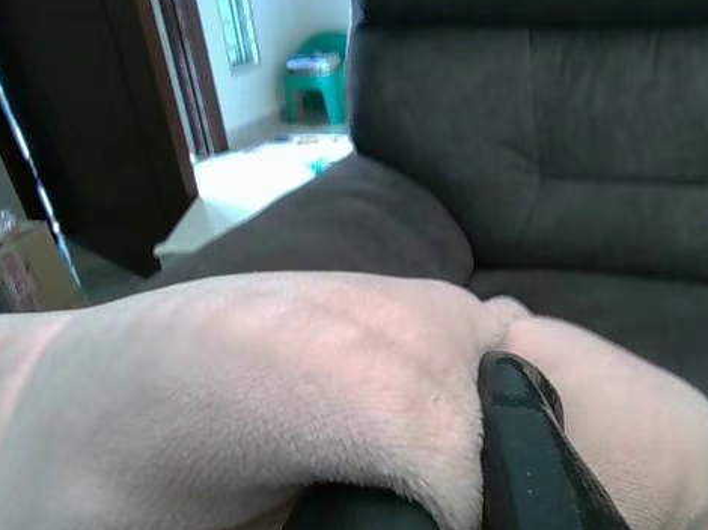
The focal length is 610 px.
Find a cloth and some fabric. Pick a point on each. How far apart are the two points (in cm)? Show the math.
Cloth: pixel (106, 461), depth ~ 6.9 cm
Fabric: pixel (692, 154), depth ~ 76.5 cm
Offset across the image ~ 48.6 cm
Depth offset = 76.5 - 6.9 = 69.6 cm
Straight-line distance = sqrt(offset across the image**2 + depth offset**2) = sqrt(48.6**2 + 69.6**2) = 84.9 cm
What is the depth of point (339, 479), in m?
0.06
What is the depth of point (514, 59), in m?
0.81
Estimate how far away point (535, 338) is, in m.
0.11
